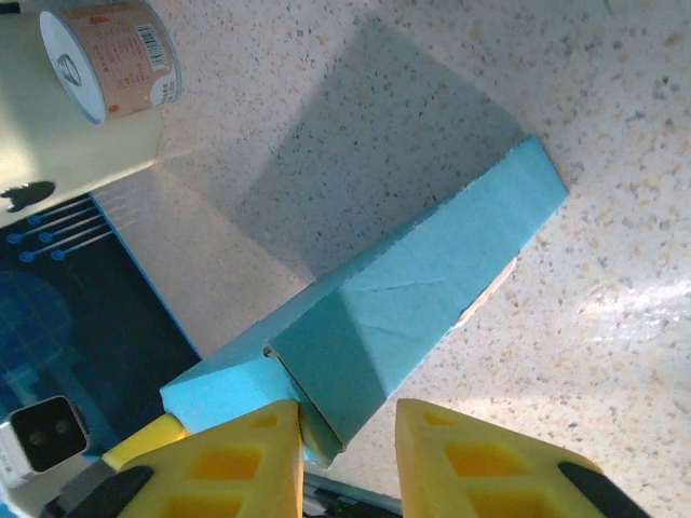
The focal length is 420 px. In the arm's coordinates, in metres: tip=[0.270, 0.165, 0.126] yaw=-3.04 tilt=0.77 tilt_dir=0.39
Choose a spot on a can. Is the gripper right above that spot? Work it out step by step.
Can: at (108, 53)
Where the gripper would land: (369, 404)
Offset right in the picture ~ -0.290 m
Offset up in the picture ~ 0.028 m
Picture right, in the arm's axes = (cos(yaw), sin(yaw)) = (cos(-3.04), sin(-3.04)) = (-0.995, -0.101)
Picture up, in the arm's axes = (-sin(yaw), cos(yaw)) = (0.101, -0.995)
Move = offset right * picture right + offset up * picture up = -0.290 * (-0.995, -0.101) + 0.028 * (0.101, -0.995) = (0.291, 0.001) m
New position = tip + move = (0.270, 0.165) + (0.291, 0.001) = (0.561, 0.166) m
Length of the move = sqrt(0.291**2 + 0.001**2) = 0.291 m
Lined up (within 0.02 m)? 0.291 >= 0.02, so no
